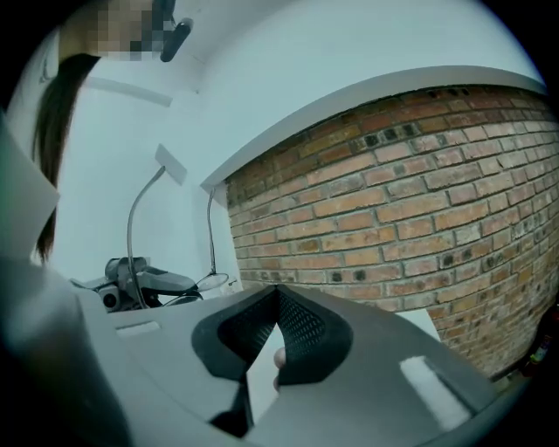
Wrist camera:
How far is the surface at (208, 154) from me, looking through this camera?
21.8 inches.
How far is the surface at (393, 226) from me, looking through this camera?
12.5 inches.
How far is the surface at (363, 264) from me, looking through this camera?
14.3 inches.
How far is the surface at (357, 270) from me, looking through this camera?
14.7 inches.
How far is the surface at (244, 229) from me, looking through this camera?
25.8 inches.
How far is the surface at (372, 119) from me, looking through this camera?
12.7 inches.
